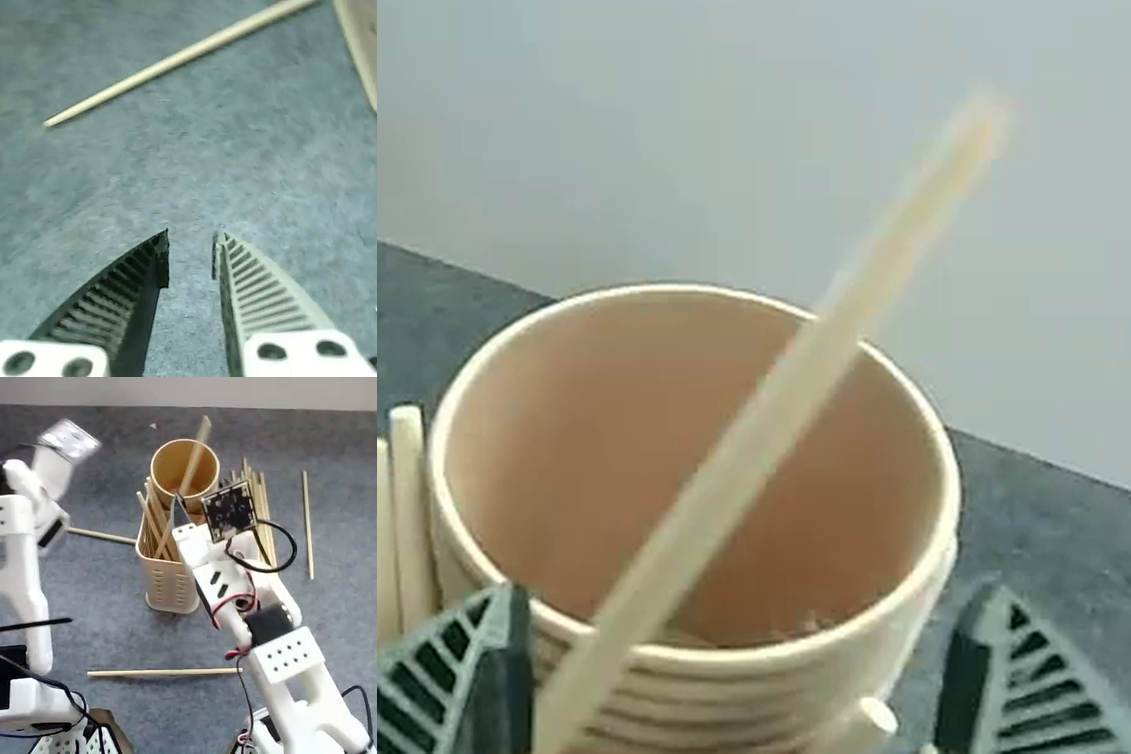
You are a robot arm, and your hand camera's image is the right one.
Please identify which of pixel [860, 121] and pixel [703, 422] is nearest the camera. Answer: pixel [703, 422]
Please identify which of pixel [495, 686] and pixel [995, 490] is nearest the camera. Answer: pixel [495, 686]
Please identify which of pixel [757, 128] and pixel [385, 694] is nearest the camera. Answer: pixel [385, 694]
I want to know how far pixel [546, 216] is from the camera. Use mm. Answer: 502
